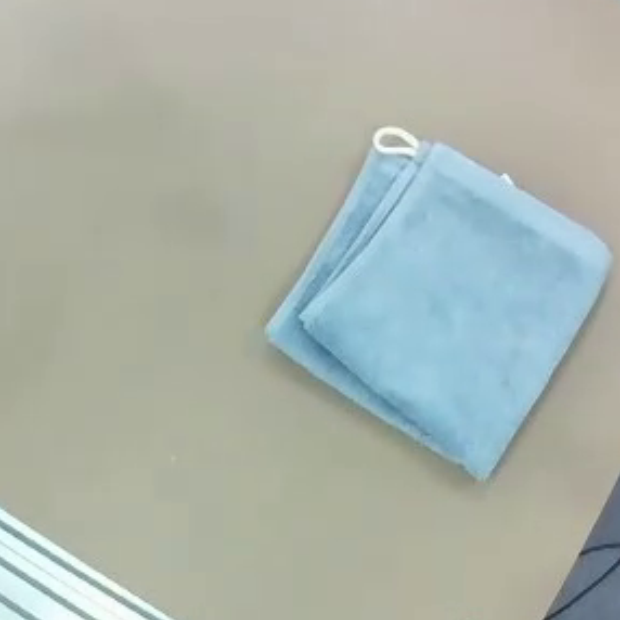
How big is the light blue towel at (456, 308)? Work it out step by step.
Real size ≈ 17.8 cm
Endpoints: (330, 230), (554, 368)
Size in the image = √((554 − 330)² + (368 − 230)²) = 263 px
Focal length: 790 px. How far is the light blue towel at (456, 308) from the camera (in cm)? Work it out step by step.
Depth = focal length × real size / size in the image = 790 × 17.8 / 263 = 53.5 cm
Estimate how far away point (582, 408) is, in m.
0.495
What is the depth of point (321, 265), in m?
0.525
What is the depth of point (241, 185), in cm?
55.8
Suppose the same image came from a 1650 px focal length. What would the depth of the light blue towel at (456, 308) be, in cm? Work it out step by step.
Depth = focal length × real size / size in the image = 1650 × 17.8 / 263 = 111.7 cm
